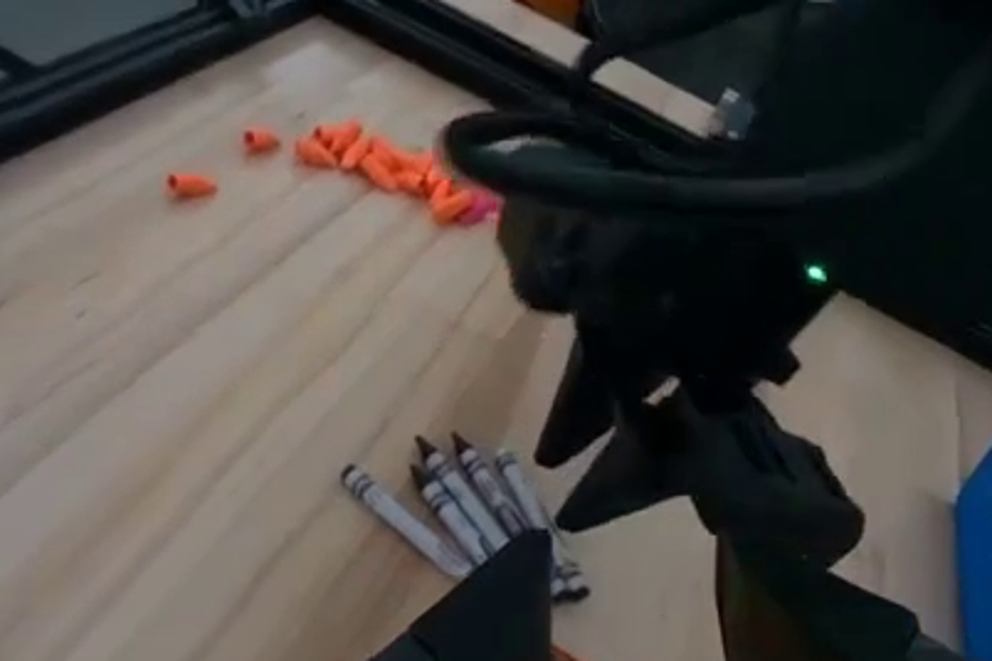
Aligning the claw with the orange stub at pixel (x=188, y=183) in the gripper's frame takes 21.1cm to the left and 3.7cm up.
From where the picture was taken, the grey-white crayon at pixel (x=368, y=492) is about 33.0cm away.
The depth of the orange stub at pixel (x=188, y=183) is 41.1cm.
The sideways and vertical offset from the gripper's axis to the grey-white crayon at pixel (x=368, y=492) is 9.6cm to the left and 7.9cm down.
